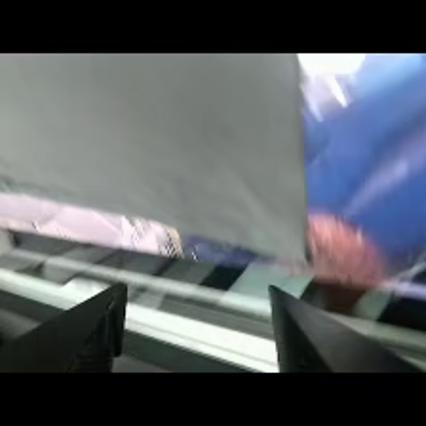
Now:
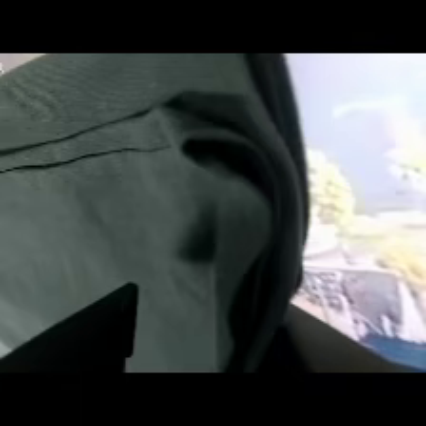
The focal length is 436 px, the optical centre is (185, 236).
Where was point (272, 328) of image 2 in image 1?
on the gripper
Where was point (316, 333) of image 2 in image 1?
on the gripper
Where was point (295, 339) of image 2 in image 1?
on the gripper
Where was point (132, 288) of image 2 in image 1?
on the gripper
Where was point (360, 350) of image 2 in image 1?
on the gripper
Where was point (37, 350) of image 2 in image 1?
on the gripper
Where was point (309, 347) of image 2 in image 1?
on the gripper
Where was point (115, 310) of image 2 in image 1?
on the gripper
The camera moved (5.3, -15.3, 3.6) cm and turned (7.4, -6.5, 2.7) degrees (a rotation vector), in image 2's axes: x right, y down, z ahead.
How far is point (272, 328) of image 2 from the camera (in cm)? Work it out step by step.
Match in image 1: it moves with the camera, so can't triangulate
Depth ≈ 14.5 cm
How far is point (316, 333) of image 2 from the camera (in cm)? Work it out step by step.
Match in image 1: it moves with the camera, so can't triangulate
Depth ≈ 12.2 cm
